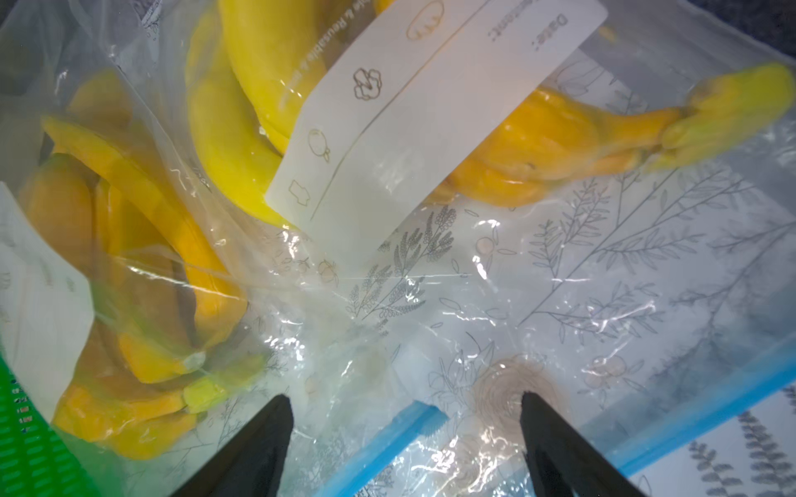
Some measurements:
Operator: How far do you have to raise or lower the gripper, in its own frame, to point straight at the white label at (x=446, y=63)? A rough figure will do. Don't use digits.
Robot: Ten centimetres up
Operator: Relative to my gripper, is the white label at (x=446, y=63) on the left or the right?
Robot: Right
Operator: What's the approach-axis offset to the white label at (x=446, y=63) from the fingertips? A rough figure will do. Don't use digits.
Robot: Five centimetres
